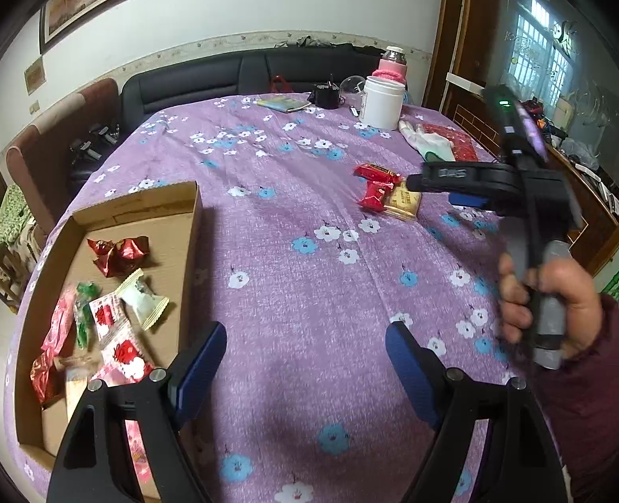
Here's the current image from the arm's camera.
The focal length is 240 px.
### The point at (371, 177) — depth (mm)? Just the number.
315

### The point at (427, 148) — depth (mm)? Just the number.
373

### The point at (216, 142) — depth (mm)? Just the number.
379

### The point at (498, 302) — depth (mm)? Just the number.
204

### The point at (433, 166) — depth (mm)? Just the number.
171

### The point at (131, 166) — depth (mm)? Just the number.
328

